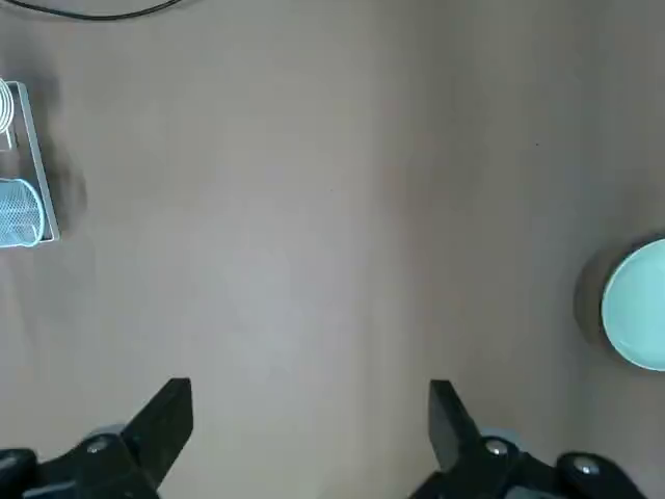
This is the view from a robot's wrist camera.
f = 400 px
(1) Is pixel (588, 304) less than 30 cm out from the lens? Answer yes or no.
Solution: no
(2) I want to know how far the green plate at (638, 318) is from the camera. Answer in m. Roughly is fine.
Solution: approx. 0.60 m
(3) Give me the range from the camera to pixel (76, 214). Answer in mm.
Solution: approx. 602 mm
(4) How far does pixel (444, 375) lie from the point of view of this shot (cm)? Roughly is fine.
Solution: approx. 63 cm
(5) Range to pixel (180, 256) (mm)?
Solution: approx. 608 mm
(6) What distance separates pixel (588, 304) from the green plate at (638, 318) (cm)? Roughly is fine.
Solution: approx. 8 cm
